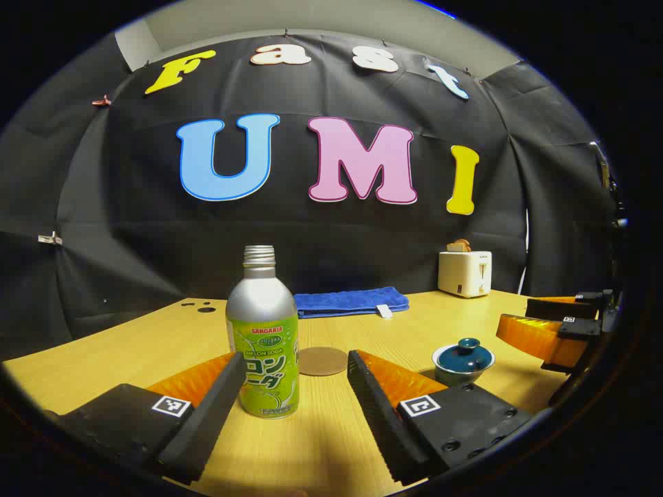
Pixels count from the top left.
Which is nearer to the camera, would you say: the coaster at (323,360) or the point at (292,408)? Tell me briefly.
The point at (292,408), it seems.
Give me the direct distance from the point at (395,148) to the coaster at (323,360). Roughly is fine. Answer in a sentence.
I get 728mm.
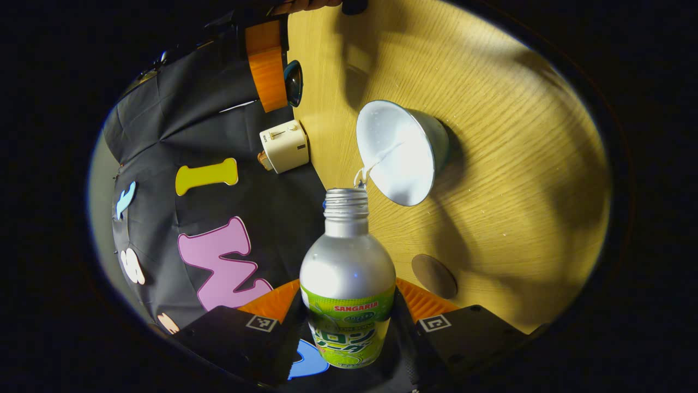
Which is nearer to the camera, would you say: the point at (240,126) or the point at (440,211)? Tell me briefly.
The point at (440,211), it seems.
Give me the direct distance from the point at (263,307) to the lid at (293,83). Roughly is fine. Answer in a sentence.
I get 207mm.
